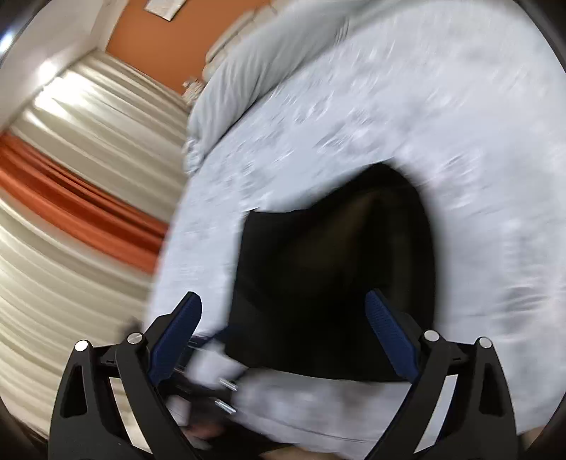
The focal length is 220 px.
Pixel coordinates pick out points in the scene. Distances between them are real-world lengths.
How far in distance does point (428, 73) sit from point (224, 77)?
82.1cm

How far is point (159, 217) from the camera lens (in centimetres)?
174.2

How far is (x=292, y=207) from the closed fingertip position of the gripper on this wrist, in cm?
26.8

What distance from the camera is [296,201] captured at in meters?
0.383

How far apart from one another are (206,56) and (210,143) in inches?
49.12

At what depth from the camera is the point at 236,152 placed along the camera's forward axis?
0.759 meters

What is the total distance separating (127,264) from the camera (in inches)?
55.58

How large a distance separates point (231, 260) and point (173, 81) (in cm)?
248.3

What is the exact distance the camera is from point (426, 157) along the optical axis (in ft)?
0.717

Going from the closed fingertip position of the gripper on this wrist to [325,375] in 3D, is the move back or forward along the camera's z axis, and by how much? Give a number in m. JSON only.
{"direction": "forward", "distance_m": 0.065}

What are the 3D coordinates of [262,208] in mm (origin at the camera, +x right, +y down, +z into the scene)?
(-41, -48, 461)

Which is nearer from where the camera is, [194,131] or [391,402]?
[391,402]

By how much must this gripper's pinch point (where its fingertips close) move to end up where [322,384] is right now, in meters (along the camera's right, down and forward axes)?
(0.047, 0.145, 0.077)

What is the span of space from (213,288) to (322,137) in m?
0.412

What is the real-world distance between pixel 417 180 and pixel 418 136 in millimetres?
76

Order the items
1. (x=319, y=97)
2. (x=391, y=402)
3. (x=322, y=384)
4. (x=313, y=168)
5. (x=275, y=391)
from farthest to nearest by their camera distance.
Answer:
(x=319, y=97), (x=313, y=168), (x=275, y=391), (x=322, y=384), (x=391, y=402)

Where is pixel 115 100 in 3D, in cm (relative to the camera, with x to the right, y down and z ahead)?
(-172.4, -135.1, 144.7)

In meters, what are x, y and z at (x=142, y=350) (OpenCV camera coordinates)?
(-0.054, 0.047, 0.062)

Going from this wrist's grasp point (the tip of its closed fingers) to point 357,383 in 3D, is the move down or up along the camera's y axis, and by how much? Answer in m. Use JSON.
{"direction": "down", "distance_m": 0.126}

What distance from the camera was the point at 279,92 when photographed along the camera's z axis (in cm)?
72.3

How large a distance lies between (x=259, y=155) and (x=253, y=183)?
102mm

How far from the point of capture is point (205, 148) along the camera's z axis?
107.0cm

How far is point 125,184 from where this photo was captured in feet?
5.082

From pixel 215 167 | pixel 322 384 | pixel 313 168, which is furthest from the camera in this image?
pixel 215 167

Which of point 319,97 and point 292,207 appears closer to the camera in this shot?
point 292,207

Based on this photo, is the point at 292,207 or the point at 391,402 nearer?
the point at 391,402

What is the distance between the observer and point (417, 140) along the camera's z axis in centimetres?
23.6
